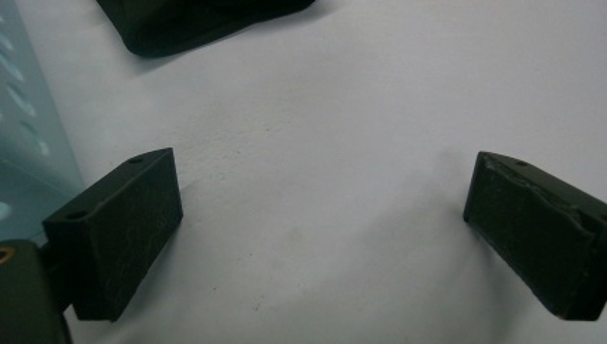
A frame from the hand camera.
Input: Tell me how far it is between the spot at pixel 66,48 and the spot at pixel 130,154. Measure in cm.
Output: Around 6.3 cm.
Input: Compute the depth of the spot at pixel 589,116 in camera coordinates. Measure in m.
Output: The camera is 0.119 m from the spot at pixel 589,116.
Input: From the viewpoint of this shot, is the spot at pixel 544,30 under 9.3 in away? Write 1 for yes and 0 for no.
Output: 1
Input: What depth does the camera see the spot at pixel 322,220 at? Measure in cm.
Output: 9.8 cm, roughly.
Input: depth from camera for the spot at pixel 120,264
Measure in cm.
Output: Roughly 6.4 cm from the viewpoint.
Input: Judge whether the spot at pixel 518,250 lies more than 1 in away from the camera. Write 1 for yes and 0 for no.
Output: 1
